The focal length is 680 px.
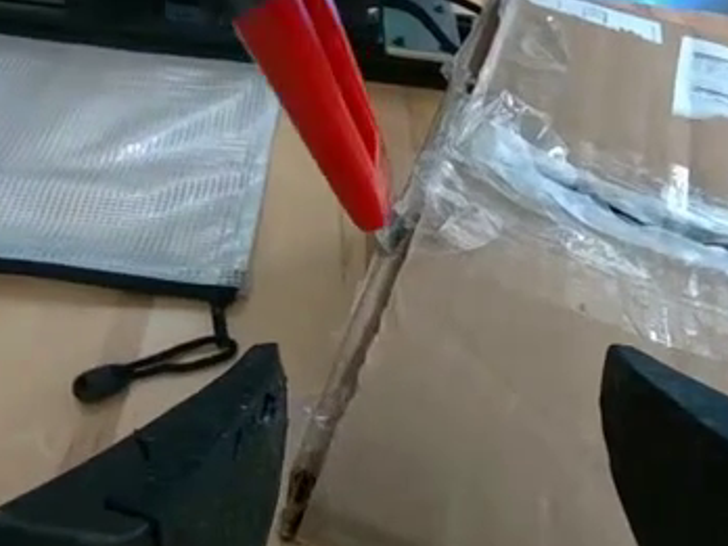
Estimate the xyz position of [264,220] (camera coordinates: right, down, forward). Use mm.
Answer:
(-49, -26, 345)

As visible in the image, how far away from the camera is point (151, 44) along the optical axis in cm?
43.1

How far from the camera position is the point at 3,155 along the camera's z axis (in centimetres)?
35.1

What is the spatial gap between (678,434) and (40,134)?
0.366 m

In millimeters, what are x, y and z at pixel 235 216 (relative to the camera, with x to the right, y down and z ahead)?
(-63, -28, 341)

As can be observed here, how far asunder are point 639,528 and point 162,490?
0.209ft

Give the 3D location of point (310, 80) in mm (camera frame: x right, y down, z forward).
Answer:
(-9, -34, 120)

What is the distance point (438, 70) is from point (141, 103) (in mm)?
185

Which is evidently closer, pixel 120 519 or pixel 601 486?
pixel 120 519

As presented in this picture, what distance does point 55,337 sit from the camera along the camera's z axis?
0.929ft

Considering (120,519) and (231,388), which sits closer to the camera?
(120,519)

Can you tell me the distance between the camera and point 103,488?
0.209 ft

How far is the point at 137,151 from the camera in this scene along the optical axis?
36.7 cm

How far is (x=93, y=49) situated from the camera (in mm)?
428

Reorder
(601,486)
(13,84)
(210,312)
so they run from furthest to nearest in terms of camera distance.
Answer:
(13,84)
(210,312)
(601,486)

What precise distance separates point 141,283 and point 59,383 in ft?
0.181

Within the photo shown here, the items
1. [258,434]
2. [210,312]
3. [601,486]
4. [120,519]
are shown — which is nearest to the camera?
[120,519]

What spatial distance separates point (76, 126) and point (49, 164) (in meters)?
0.033

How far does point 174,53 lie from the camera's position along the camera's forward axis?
0.435 metres

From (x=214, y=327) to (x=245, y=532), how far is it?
0.220 metres

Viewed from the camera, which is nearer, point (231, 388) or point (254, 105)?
point (231, 388)

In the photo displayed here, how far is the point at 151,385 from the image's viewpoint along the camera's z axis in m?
0.273

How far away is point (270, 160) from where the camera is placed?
1.237 feet
